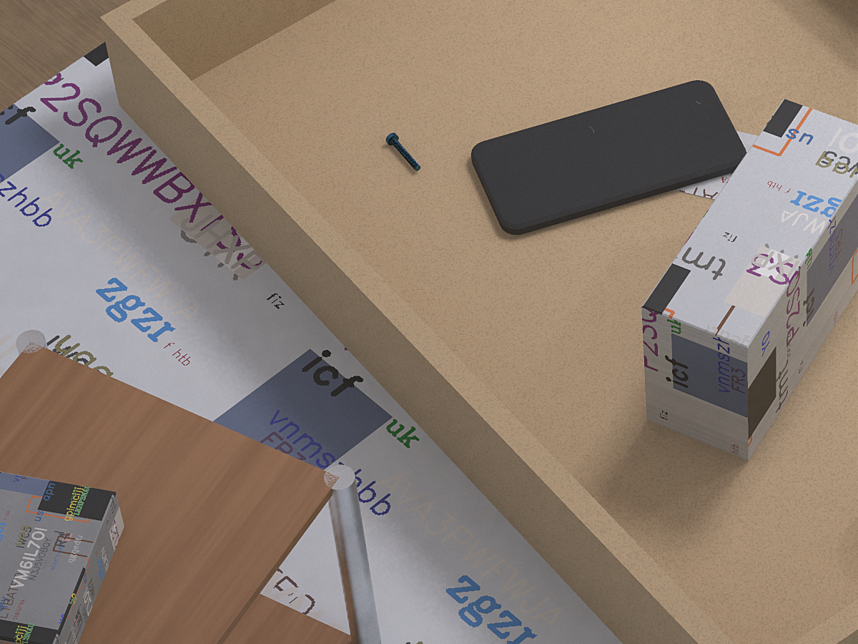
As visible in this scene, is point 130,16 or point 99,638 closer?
point 99,638

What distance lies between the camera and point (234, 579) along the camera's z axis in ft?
5.277

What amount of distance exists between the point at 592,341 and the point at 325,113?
0.239m

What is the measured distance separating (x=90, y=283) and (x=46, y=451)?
279 mm

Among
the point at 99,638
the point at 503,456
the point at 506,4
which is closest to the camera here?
the point at 99,638

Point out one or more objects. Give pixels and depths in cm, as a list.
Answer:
- bolt (402, 150): 196.7 cm
- phone (607, 157): 194.6 cm

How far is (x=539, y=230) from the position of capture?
6.319ft

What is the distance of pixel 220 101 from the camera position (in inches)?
79.16

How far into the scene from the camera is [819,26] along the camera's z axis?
201.1 centimetres

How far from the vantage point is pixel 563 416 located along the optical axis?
1840 millimetres

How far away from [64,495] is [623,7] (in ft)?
1.907

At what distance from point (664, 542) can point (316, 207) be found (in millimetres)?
313

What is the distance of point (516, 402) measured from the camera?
1848 mm

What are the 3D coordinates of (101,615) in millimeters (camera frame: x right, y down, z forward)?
(-155, 139, 1601)

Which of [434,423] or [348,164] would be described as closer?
[434,423]

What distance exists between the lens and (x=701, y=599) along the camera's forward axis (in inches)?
69.13

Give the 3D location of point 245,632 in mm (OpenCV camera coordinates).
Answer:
(-96, 162, 1762)

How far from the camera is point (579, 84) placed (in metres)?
1.997
